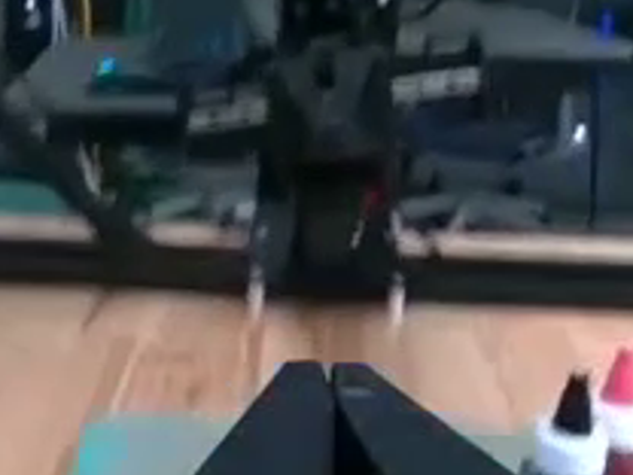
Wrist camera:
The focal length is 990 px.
<question>Is point (16, 385) located more distant from the camera compared to point (123, 50)? True or false?</question>
<answer>False.</answer>
<question>how far is it point (71, 126) to point (7, 135)</question>
<answer>371 mm.</answer>
<question>Which object has the greater depth, point (190, 315) or point (71, 126)?</question>
<answer>Point (71, 126).</answer>
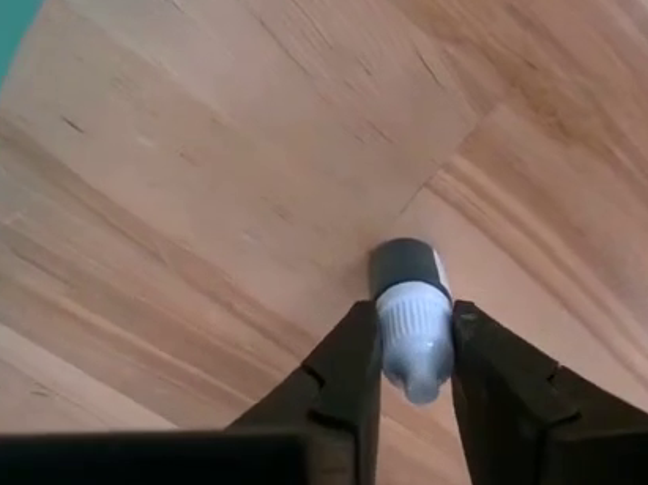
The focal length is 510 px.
<question>how far is it point (270, 248) to point (158, 224)</question>
<answer>29 mm.</answer>
<question>Which object has the greater depth, point (24, 5) or point (136, 238)?</question>
<answer>Point (136, 238).</answer>
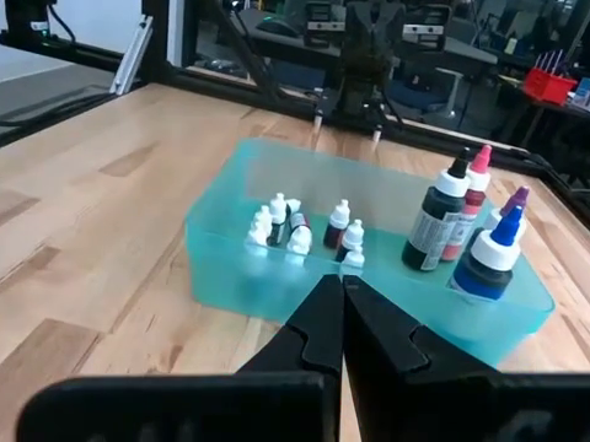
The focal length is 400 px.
<question>how far is it point (75, 151) to point (46, 198)</question>
<answer>106 mm.</answer>
<question>Which object has the greater depth, point (86, 247) or point (355, 75)?</question>
<answer>Point (355, 75).</answer>
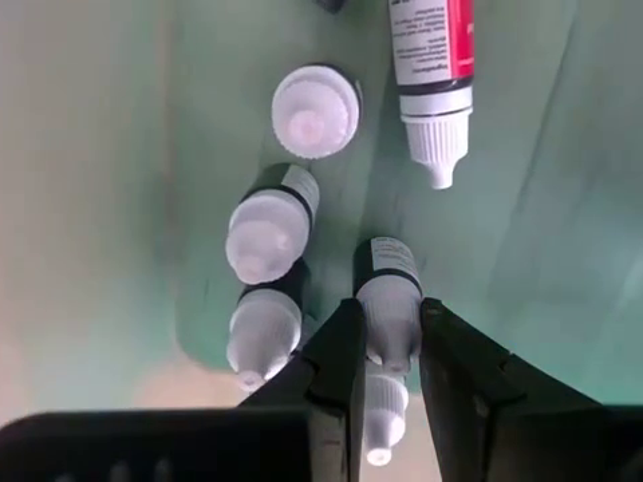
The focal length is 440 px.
<question>how far is it point (347, 133) to point (240, 244)</question>
<answer>31 mm.</answer>
<question>Which object has the greater depth, point (248, 218) or point (40, 366)?</question>
<answer>Point (40, 366).</answer>
